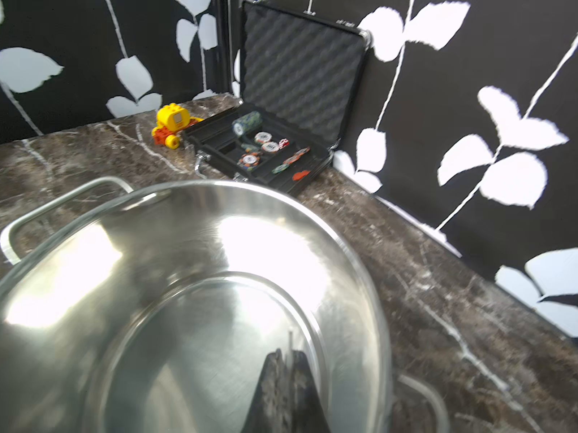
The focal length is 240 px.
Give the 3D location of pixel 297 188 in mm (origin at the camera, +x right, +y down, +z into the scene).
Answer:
(17, -50, 482)

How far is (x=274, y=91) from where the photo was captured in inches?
23.06

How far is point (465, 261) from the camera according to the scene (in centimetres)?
46.5

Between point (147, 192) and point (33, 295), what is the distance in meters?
0.107

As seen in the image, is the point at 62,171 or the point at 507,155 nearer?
the point at 507,155

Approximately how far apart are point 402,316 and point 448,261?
0.154 meters

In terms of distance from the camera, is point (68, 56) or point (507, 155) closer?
point (507, 155)

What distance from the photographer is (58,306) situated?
0.191 meters

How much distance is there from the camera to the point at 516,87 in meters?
0.336

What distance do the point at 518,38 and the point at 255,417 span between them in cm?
46.9

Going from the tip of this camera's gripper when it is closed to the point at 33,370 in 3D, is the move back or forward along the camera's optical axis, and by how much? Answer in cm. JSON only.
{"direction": "forward", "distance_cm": 7.7}

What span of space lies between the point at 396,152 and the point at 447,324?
298 mm

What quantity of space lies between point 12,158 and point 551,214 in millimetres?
934

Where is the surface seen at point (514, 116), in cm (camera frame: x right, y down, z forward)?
(31.2, -12.9, 34.8)

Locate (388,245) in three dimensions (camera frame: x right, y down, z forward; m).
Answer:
(0.180, 0.050, 0.445)

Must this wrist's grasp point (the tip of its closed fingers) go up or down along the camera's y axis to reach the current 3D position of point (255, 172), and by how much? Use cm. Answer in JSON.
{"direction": "up", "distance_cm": 13.6}

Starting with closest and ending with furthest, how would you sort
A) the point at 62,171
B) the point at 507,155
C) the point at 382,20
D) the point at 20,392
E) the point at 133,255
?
the point at 20,392
the point at 133,255
the point at 507,155
the point at 382,20
the point at 62,171

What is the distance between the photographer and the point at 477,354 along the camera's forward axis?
0.336 metres

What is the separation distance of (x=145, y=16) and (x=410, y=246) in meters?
0.764

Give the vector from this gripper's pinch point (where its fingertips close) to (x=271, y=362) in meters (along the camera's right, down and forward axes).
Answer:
(-0.004, -0.006, -0.011)

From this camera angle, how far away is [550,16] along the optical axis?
29.4cm

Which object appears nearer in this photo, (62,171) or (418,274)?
(418,274)

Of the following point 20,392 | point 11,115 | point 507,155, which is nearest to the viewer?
point 20,392

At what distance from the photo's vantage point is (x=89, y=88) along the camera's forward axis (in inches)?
22.77

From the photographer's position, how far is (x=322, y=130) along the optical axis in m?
0.563

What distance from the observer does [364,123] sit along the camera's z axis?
1.697 ft

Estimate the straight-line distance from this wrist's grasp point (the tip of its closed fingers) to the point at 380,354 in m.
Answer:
0.093
